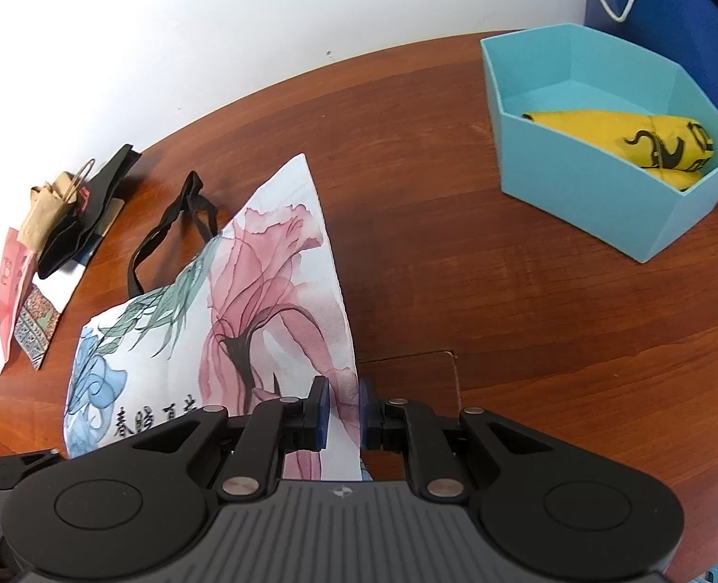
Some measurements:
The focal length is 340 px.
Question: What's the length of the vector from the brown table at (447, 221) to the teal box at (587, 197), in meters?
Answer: 0.110 m.

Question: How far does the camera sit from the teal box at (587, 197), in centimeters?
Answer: 18.5 cm.

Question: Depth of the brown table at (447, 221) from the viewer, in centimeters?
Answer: 25.9 cm.

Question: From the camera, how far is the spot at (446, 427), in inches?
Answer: 3.3 in.

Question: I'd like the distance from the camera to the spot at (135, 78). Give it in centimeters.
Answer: 42.3 cm.

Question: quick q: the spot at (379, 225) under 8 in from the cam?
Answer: No.

